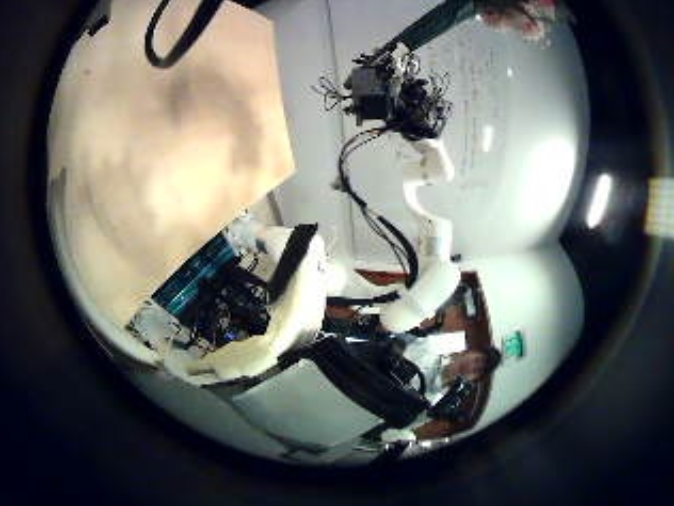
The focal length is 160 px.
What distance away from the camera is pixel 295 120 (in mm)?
866

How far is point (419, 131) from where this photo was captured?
0.22 metres

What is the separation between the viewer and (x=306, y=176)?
120.7 cm

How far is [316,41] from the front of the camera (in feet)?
1.27

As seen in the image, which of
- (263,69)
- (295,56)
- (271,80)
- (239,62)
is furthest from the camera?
(295,56)

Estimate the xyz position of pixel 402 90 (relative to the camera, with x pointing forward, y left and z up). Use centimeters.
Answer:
(15.5, -11.3, 24.4)

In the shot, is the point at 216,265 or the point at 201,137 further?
the point at 216,265

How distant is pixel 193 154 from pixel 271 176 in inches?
13.16

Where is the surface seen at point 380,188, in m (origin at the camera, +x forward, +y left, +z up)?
(1.102, -0.326, 0.444)

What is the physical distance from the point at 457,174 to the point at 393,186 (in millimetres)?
465

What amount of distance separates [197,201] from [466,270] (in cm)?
193.5

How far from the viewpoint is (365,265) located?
173.1 centimetres

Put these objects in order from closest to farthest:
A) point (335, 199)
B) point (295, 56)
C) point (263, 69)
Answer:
point (263, 69), point (295, 56), point (335, 199)

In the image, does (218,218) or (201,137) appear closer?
(201,137)

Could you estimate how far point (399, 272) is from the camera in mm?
1613

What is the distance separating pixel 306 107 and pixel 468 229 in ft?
5.29

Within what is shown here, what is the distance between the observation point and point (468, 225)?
3.651ft

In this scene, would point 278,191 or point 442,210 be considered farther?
point 278,191

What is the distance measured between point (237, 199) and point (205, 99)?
1.049 ft

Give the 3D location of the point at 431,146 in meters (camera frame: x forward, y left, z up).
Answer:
(0.268, -0.217, 0.210)

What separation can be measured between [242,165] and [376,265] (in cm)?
151.6

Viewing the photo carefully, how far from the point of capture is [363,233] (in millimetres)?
1484

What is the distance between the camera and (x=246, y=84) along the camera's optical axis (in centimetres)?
27.5
